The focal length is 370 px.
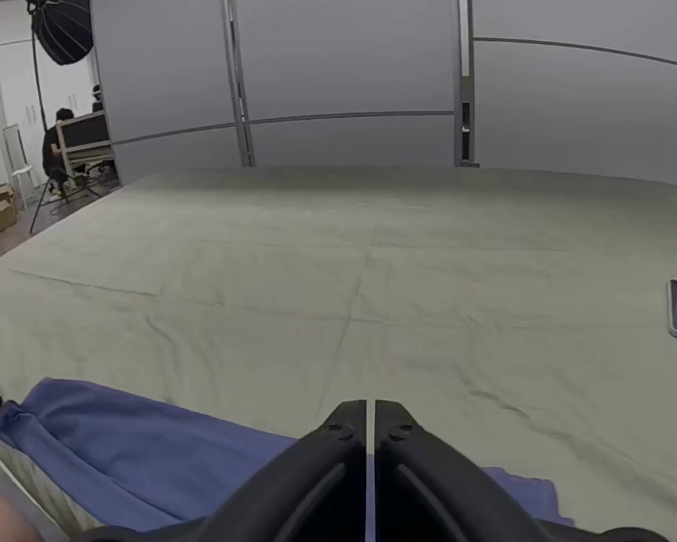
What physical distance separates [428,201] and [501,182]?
25.9cm

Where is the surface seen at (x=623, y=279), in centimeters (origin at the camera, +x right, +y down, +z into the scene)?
(46.6, 2.0, 49.8)

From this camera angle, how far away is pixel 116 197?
3.893ft

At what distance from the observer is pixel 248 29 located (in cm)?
142.5

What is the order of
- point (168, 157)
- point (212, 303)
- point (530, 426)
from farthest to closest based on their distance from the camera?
point (168, 157), point (212, 303), point (530, 426)

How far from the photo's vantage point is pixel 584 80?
3.742 feet

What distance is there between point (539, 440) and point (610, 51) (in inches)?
60.63

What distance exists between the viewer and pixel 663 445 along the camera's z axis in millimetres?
258

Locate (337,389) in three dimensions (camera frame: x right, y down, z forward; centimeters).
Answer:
(-0.2, 13.3, 40.8)

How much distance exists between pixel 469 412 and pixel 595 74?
4.872 feet

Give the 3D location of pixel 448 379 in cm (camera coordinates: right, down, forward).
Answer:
(12.2, 12.4, 39.9)

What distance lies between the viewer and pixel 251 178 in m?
1.159

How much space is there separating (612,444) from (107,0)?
2600 millimetres

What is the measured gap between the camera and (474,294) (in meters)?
0.525

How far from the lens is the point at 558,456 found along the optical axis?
291 millimetres

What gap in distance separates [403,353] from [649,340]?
1.120 ft

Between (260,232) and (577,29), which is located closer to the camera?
(260,232)

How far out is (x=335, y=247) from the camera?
0.692 m

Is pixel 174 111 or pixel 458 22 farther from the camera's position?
pixel 174 111

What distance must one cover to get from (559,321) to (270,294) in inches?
16.82

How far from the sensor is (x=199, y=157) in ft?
5.963

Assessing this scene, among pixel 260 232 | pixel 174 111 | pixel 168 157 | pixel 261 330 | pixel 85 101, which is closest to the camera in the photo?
pixel 261 330

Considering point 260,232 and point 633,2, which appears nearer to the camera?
point 260,232
